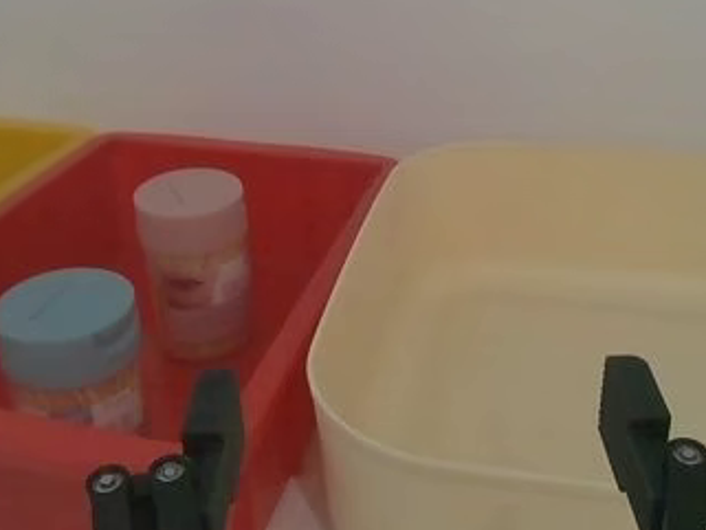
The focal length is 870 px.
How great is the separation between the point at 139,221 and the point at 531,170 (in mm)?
193

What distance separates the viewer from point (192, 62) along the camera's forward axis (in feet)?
1.719

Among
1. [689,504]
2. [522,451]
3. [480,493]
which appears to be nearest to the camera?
[689,504]

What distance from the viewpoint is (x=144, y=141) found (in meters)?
0.471

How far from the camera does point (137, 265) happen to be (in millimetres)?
476

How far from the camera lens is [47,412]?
300 millimetres

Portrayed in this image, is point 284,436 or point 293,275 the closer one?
point 284,436

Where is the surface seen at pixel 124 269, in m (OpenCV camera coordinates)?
(-0.125, 0.002, 0.482)

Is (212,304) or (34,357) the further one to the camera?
(212,304)

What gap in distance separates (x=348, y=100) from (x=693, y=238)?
20.9 centimetres

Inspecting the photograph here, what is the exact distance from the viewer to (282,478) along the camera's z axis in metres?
0.332

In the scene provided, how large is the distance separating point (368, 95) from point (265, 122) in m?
0.069

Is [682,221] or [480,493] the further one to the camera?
[682,221]

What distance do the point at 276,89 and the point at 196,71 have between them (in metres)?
0.051

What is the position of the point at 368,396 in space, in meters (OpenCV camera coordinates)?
(0.007, 0.056, 0.377)

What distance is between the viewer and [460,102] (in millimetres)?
492

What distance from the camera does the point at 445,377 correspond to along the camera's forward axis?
401mm

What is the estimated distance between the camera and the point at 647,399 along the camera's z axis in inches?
6.28

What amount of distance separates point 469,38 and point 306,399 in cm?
23.8

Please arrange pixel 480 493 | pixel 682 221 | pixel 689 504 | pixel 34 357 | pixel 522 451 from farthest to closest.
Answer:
pixel 682 221 > pixel 522 451 > pixel 34 357 > pixel 480 493 > pixel 689 504

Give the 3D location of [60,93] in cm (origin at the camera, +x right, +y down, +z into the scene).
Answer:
(-18.9, -11.2, 55.8)

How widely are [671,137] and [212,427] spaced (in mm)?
383

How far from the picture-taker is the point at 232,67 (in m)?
0.519
